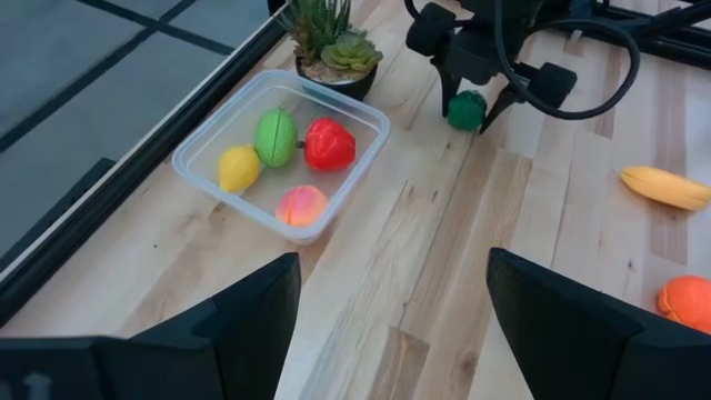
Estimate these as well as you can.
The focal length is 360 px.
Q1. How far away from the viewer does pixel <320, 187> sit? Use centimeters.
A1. 41.3

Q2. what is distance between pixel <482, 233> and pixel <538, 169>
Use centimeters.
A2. 12.4

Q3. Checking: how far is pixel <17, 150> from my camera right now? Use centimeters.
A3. 150.6

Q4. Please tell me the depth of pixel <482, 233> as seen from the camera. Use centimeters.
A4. 39.1

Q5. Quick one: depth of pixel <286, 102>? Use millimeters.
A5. 462

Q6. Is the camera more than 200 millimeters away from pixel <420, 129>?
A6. yes

